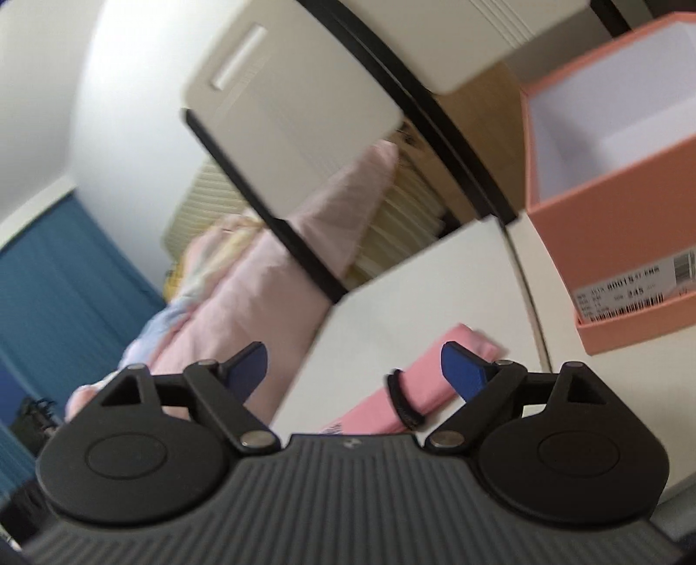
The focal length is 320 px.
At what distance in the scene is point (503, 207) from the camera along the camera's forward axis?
0.39 meters

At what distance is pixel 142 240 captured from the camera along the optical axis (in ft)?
8.09

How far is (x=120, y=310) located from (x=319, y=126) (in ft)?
10.20

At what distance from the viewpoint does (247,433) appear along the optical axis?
61 millimetres

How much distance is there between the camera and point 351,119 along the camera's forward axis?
0.46 m

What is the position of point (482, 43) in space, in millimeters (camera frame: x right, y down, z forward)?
(162, -284, 308)

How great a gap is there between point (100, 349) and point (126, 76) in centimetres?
233.9

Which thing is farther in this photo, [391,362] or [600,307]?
[391,362]

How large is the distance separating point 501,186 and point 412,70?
658 millimetres

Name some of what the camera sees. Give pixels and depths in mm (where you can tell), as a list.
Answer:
- orange box (609, 182): 108 mm
- black elastic band (402, 402)
- pink shopping bag (428, 376): 255 mm

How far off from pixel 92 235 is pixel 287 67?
3.35m

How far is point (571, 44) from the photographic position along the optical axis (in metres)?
0.34

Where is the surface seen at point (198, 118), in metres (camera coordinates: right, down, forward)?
(-0.304, -0.296, 0.534)

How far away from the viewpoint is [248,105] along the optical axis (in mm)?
492

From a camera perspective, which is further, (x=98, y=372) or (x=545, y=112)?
(x=98, y=372)

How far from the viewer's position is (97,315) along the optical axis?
92.87 inches

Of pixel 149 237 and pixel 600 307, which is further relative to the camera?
pixel 149 237

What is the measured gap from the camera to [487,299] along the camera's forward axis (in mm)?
318
